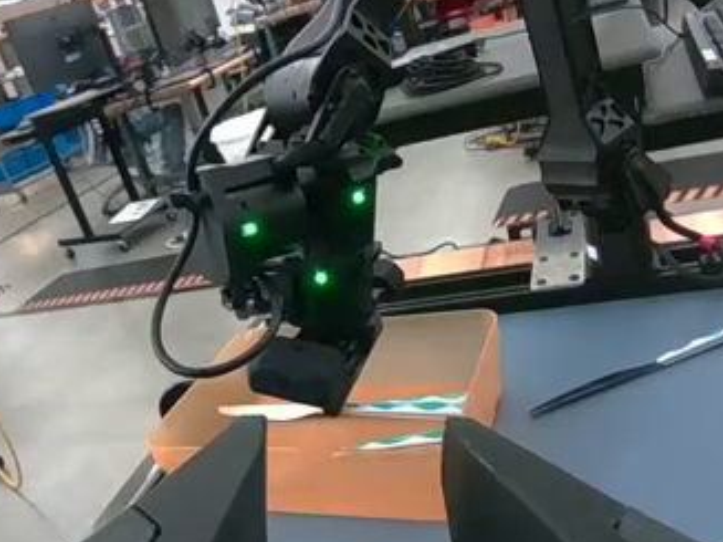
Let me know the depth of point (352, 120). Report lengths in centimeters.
It's 45.5 cm away.

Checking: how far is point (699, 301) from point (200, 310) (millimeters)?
3007 mm

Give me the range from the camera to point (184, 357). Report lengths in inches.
About 119.3 in from the camera.

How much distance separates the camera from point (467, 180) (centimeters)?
Estimated at 379.8 cm.

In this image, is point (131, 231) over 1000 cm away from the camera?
No.

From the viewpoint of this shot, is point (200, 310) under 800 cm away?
Yes.

